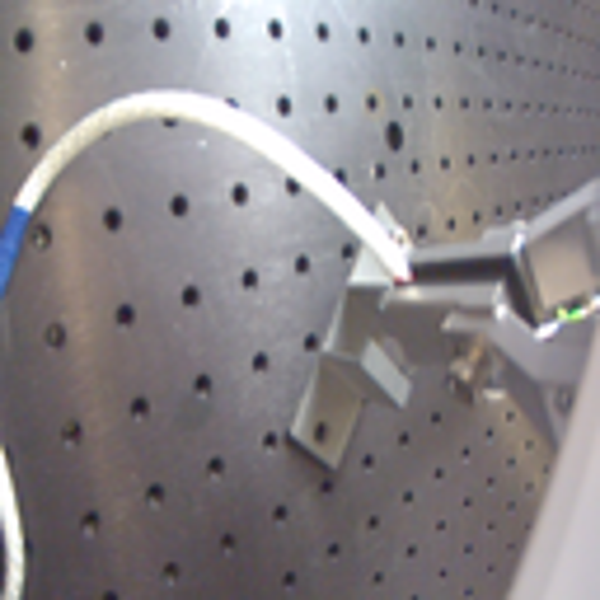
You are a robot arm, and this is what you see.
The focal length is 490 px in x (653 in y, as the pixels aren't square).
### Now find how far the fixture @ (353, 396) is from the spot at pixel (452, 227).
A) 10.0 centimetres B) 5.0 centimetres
A

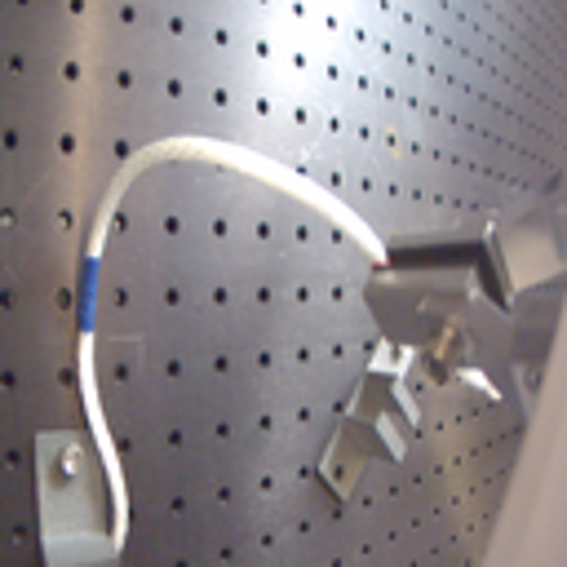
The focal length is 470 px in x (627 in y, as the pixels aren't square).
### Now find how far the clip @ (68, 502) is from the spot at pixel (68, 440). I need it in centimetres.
2.1 centimetres

